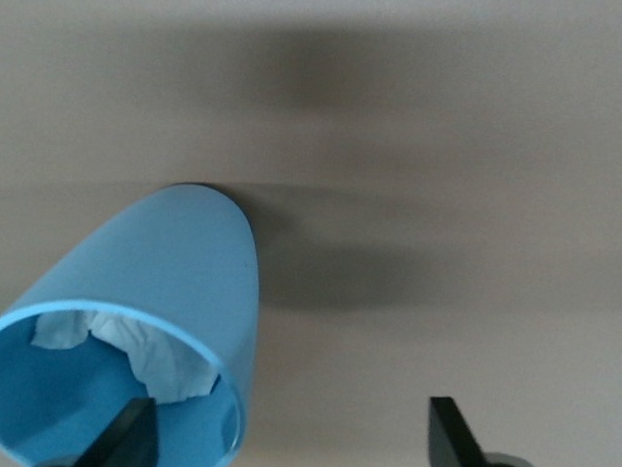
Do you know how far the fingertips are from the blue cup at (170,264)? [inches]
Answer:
approximately 2.5 inches
